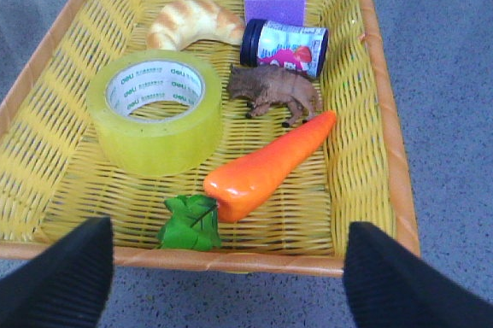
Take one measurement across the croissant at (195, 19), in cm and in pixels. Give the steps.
True size ≈ 4.3 cm
Edge pixels: (195, 0), (195, 42)
Size in the image = 42 − 0 = 42 px
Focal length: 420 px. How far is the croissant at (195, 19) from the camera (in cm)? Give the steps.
Depth = focal length × true size / size in the image = 420 × 4.3 / 42 = 43.0 cm
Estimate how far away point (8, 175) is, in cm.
29.1
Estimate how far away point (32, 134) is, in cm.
31.8
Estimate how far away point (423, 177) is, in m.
0.35
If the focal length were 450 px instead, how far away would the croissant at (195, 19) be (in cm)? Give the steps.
Depth = focal length × true size / size in the image = 450 × 4.3 / 42 = 46.1 cm
